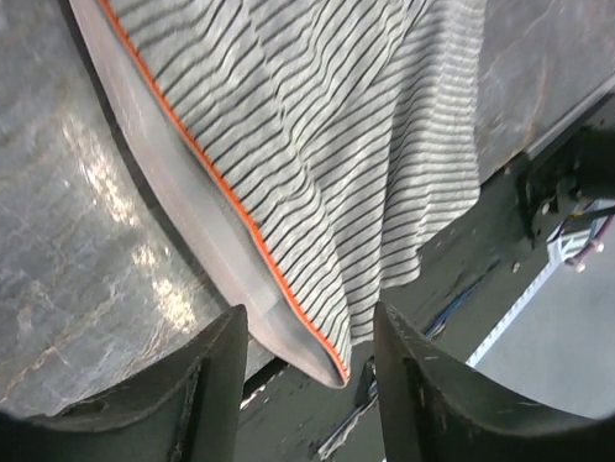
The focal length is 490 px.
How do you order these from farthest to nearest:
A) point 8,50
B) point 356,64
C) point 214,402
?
1. point 356,64
2. point 8,50
3. point 214,402

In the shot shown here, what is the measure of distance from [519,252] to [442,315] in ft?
0.348

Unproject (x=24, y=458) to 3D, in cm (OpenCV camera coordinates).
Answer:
(-2.4, 2.0, 4.1)

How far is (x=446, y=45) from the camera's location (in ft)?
0.998

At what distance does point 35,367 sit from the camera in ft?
0.573

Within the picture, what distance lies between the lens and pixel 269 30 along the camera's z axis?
22.2 centimetres

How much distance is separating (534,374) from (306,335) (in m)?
0.312

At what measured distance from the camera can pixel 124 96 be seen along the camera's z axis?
18.4cm

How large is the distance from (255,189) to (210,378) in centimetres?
12.6

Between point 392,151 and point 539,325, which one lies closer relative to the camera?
point 392,151

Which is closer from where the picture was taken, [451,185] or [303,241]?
[303,241]

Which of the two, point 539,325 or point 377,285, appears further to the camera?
point 539,325

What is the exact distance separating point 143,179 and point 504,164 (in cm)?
28.2

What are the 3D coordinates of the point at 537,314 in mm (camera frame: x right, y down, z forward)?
(212, 77, 437)

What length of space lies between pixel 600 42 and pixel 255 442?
1.531 feet

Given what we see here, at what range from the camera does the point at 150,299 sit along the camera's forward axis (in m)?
0.201

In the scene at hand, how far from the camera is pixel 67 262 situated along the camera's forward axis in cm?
17.8

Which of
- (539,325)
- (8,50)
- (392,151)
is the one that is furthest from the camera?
(539,325)

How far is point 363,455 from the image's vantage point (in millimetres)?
300

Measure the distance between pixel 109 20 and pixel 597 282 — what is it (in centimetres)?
54.2

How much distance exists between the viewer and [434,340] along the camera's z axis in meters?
0.331

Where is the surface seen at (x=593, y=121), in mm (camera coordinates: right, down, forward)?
(264, -101, 445)

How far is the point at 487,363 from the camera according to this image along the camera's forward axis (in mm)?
388
